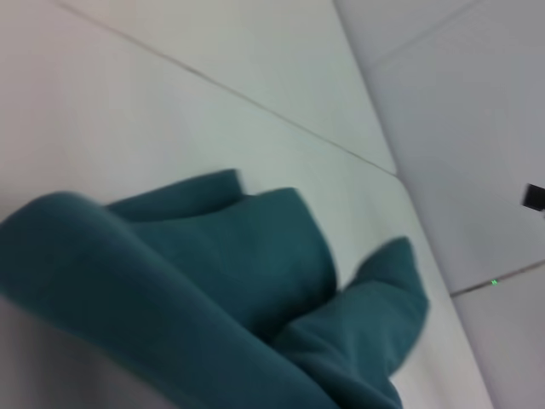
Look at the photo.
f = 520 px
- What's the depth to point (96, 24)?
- 336 mm
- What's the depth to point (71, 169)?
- 267 mm
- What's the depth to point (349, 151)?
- 651 mm
